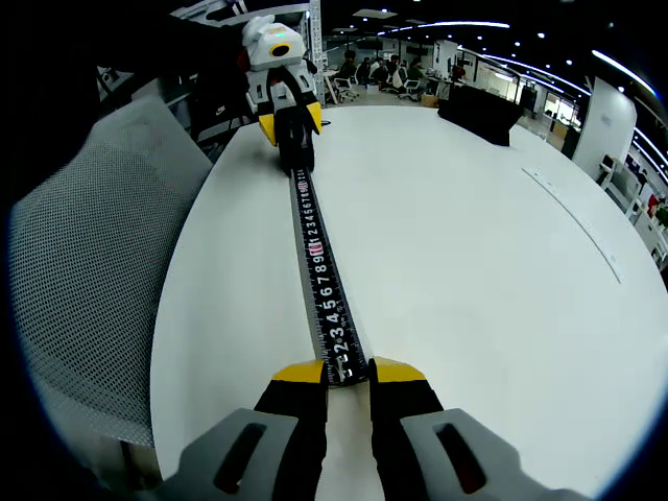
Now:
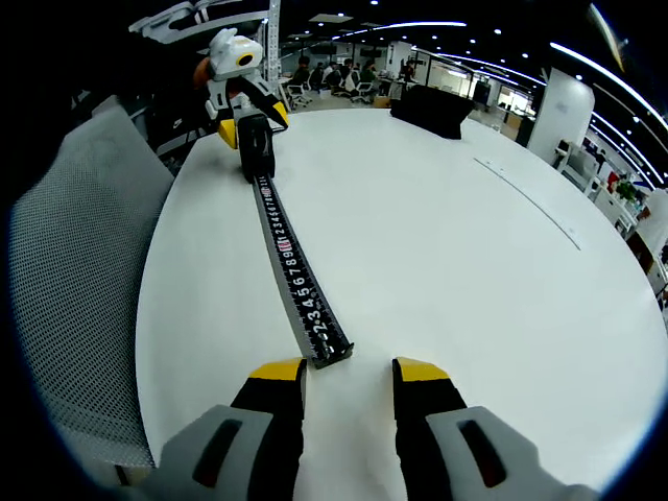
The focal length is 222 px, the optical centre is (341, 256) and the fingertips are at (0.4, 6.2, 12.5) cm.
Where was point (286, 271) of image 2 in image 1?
[314, 280]
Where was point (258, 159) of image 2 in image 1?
[297, 151]
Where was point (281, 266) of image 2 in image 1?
[309, 273]
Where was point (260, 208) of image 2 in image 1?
[294, 205]
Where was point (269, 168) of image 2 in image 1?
[308, 161]
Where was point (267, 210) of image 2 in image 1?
[301, 207]
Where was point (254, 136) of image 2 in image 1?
[290, 127]
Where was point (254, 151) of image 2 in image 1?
[292, 143]
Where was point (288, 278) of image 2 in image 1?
[315, 287]
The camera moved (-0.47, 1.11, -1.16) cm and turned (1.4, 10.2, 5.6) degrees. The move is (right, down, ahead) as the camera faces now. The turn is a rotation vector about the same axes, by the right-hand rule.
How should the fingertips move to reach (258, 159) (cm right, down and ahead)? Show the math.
In image 1: (297, 151)
Lens distortion: too large to triangulate
Depth by eye ≈ 24.9 cm
Right of the camera ≈ -10.6 cm
Down from the camera ≈ -12.4 cm
From the fingertips = (right, down, depth) - fingertips = (-10.6, -12.4, 24.9) - (0.4, 6.2, 12.5) = (-11.0, -18.6, 12.4) cm
Between the fingers? no
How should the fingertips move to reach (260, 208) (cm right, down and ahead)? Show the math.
In image 1: (294, 205)
Lens distortion: too large to triangulate
Depth by eye ≈ 22.4 cm
Right of the camera ≈ -8.8 cm
Down from the camera ≈ -5.2 cm
From the fingertips = (right, down, depth) - fingertips = (-8.8, -5.2, 22.4) - (0.4, 6.2, 12.5) = (-9.2, -11.4, 9.9) cm
Between the fingers? no
